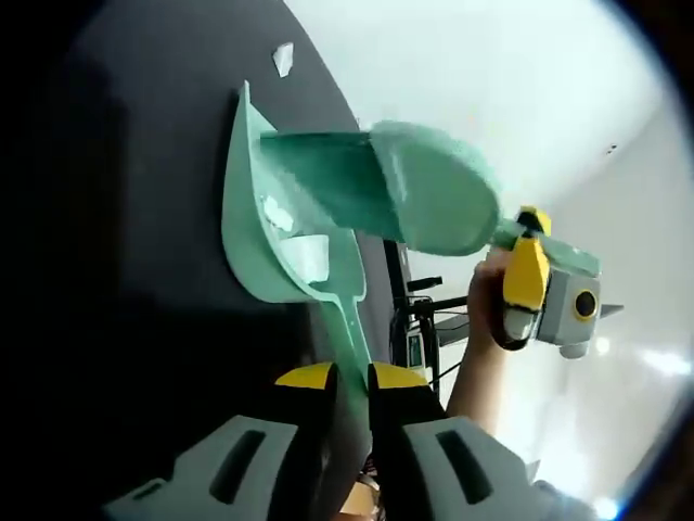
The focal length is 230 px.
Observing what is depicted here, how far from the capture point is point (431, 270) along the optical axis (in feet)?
6.672

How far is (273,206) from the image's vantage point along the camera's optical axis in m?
0.121

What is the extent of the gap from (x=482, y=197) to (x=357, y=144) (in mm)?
56

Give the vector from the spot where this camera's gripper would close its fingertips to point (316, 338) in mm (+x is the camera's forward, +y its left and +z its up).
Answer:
(34, 23, -5)

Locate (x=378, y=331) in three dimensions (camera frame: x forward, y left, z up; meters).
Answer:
(0.350, -0.043, -0.111)

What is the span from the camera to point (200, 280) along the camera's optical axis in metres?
0.073

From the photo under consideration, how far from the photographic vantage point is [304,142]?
0.095 m

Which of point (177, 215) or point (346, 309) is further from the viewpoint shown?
point (346, 309)

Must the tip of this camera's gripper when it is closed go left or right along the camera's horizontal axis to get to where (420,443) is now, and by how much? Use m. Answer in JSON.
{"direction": "right", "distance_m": 0.022}

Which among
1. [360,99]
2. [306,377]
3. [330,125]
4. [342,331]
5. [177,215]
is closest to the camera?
[177,215]

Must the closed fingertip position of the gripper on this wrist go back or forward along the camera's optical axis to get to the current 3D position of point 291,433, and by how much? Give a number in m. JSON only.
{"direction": "back", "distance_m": 0.074}

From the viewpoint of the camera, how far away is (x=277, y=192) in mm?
122

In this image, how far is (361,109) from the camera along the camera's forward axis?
1.802ft

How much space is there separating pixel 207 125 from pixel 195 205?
0.044m

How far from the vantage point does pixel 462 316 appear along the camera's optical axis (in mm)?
812

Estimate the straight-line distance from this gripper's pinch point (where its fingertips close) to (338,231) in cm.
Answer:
8.2

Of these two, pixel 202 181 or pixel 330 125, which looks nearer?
pixel 202 181

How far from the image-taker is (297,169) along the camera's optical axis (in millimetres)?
114

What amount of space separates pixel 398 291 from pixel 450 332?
41.9 centimetres

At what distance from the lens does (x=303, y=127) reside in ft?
0.647

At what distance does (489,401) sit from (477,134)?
33.58 inches

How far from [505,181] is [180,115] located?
1.473 meters

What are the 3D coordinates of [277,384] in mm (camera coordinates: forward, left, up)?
(80, 30, -50)

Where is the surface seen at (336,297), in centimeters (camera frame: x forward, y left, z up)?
(10.7, 0.7, -1.7)

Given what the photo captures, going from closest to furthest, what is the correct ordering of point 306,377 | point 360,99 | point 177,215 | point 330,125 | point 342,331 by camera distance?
point 177,215, point 306,377, point 342,331, point 330,125, point 360,99

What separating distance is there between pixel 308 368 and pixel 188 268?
0.070 metres

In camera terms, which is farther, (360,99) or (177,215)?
(360,99)
